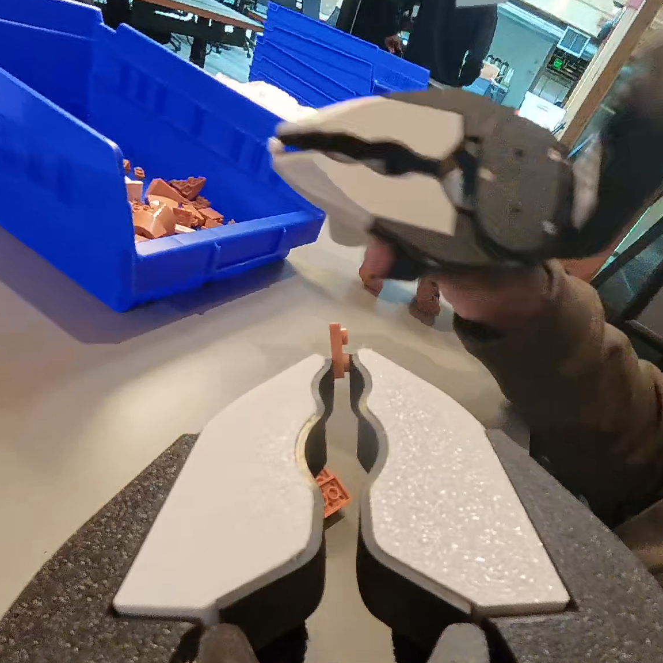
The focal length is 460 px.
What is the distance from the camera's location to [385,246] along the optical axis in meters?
0.25

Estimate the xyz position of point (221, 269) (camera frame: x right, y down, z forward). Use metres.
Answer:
(-0.074, -0.038, 0.328)

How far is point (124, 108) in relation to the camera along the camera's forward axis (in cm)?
49.1

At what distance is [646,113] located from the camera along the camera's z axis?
0.17 m

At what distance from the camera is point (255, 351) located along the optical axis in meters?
0.32

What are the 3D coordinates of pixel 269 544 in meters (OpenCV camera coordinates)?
(-0.009, 0.034, 0.068)

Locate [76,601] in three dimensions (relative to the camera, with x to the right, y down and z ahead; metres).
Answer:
(-0.035, 0.038, 0.061)

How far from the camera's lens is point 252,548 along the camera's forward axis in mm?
68

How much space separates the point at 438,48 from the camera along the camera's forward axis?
1514mm

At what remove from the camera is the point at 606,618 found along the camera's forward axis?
56mm

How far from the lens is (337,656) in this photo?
0.556ft

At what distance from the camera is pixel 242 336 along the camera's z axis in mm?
323
